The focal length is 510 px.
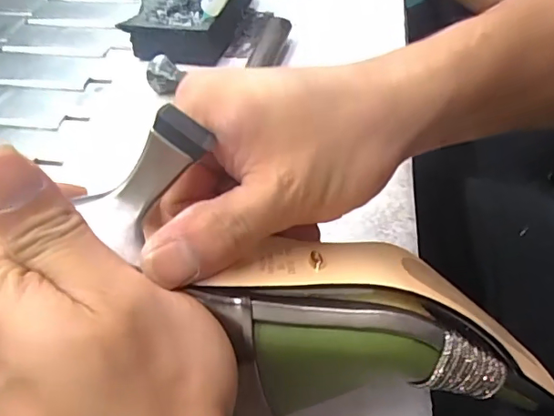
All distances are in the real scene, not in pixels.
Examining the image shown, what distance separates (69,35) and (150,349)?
0.576 meters

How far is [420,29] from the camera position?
94.6 cm

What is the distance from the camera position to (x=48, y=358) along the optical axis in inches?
5.41

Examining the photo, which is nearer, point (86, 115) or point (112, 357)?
point (112, 357)

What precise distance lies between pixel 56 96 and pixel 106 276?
43.7 centimetres

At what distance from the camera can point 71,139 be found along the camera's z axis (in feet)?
1.611

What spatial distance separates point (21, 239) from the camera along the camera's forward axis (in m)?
0.156

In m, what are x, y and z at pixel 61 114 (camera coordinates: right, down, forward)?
(-0.211, -0.091, 0.514)

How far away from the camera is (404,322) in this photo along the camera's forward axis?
18.5 cm

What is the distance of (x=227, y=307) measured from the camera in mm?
186

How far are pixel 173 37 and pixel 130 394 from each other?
0.369m

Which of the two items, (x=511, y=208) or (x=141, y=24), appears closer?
(x=141, y=24)

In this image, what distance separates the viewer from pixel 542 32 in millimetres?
231

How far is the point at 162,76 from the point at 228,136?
0.243 m

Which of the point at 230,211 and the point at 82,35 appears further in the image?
the point at 82,35

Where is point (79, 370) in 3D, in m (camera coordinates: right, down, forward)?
(-0.053, 0.044, 0.138)

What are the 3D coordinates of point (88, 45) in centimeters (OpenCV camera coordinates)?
(-21.7, -18.8, 60.9)

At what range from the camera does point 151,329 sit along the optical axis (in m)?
0.152

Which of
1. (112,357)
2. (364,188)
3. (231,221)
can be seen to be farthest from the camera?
(364,188)

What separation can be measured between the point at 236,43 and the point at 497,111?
0.302 metres

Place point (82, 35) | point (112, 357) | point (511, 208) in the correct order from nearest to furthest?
point (112, 357) → point (511, 208) → point (82, 35)

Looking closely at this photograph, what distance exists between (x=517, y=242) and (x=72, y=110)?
0.450 m

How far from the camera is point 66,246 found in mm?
157
